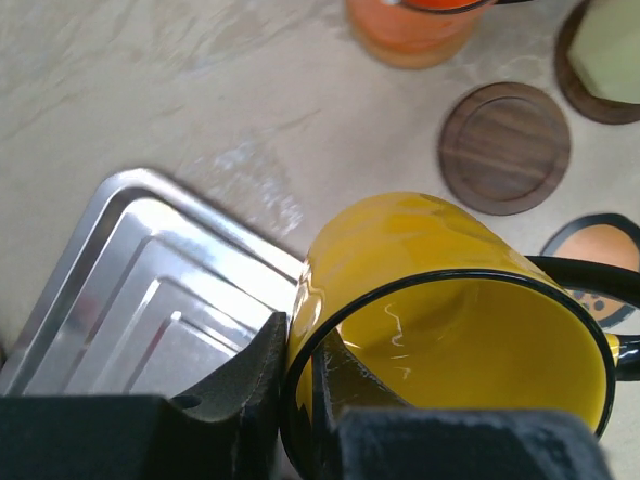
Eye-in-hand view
Taking point (411, 340) as the reference, point (630, 54) is farther away by 41 millimetres.
Taking point (305, 375) as the reference, point (170, 380) is farther away by 215 millimetres.
Measured point to point, point (630, 54) and point (290, 286) are 243 millimetres apart.
Looking through the camera, point (290, 286) is about 311 millimetres away.
The estimated distance from point (352, 26) to point (411, 340) is 218 millimetres.
The estimated distance from point (170, 380) to point (619, 130) is 376 millimetres.
